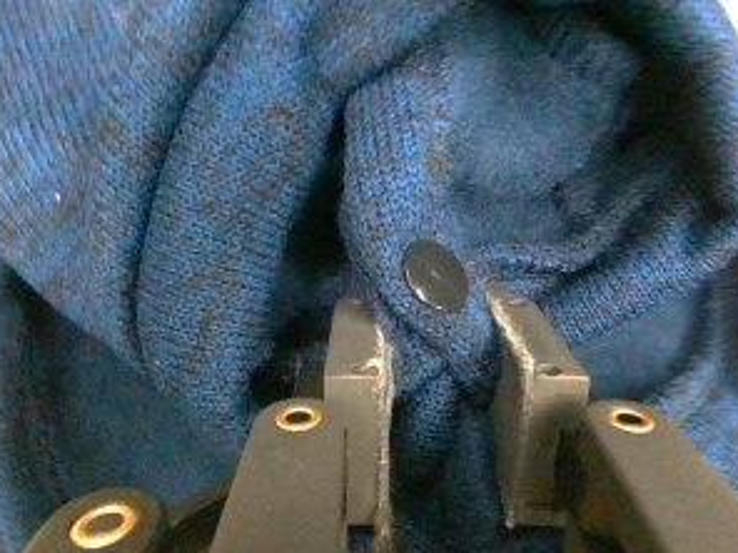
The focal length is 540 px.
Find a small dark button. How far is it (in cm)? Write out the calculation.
Location: (435, 277)
Endpoints: (423, 239), (447, 312)
Apparent size = √((447 - 423)² + (312 - 239)²) = 77 px
Actual size ≈ 1.3 cm
Distance = focal length × actual size / apparent size = 540 × 1.3 / 77 = 9.1 cm
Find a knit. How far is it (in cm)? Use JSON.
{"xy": [165, 188], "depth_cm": 8.4}
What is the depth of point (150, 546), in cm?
5.3
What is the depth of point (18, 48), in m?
0.09
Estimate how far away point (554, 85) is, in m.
0.10
